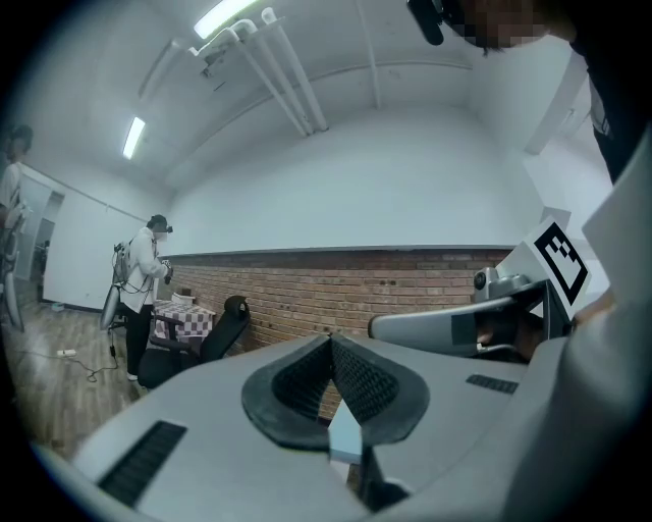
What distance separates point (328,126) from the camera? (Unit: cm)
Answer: 138.4 centimeters from the camera.
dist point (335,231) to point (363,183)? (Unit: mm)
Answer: The distance is about 442 millimeters.
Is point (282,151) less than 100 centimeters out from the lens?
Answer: No.
